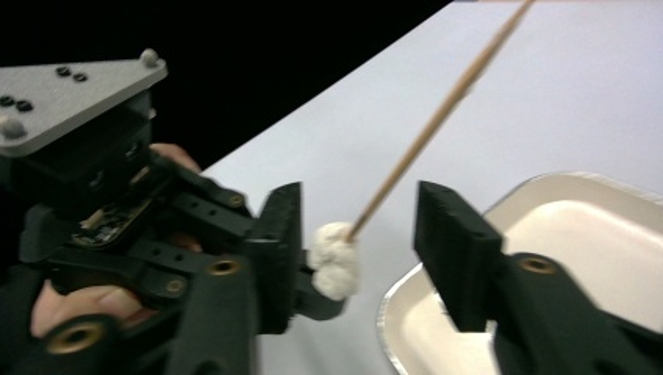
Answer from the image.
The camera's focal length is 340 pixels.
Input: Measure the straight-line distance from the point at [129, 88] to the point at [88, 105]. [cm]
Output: 1.5 cm
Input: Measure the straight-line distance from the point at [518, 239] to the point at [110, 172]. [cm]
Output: 21.1 cm
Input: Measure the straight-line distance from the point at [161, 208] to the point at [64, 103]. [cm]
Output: 6.5 cm
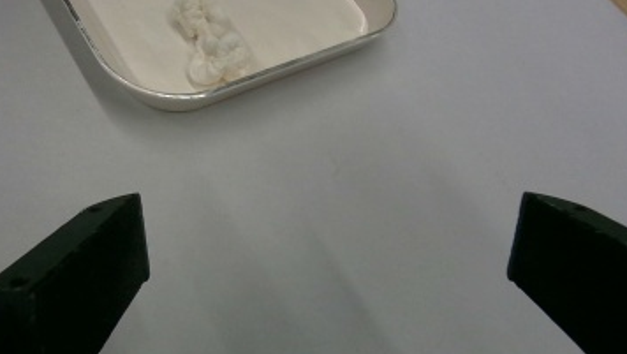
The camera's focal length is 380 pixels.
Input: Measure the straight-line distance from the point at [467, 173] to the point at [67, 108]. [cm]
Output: 17.6 cm
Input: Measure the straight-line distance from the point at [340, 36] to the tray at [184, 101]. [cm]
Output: 9.8 cm
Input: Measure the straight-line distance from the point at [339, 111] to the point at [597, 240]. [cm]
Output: 12.4 cm
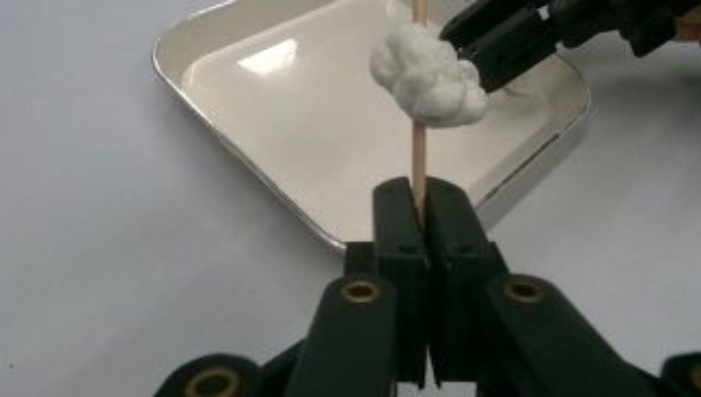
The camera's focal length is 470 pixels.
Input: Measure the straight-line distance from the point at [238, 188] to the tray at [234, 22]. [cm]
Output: 9.1 cm
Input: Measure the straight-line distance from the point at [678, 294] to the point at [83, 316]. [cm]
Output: 20.0 cm
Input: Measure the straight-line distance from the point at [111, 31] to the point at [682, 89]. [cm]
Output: 29.3 cm
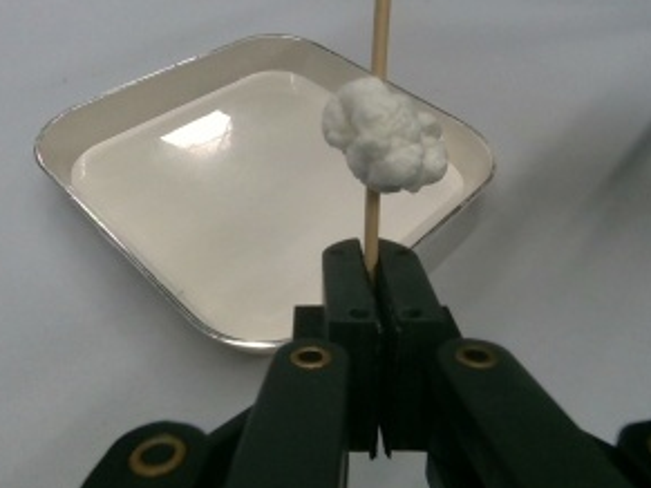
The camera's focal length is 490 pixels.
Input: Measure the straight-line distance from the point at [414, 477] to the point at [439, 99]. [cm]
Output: 20.0 cm
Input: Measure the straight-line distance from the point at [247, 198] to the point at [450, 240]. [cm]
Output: 8.6 cm
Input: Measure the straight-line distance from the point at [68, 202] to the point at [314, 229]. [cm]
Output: 10.1 cm
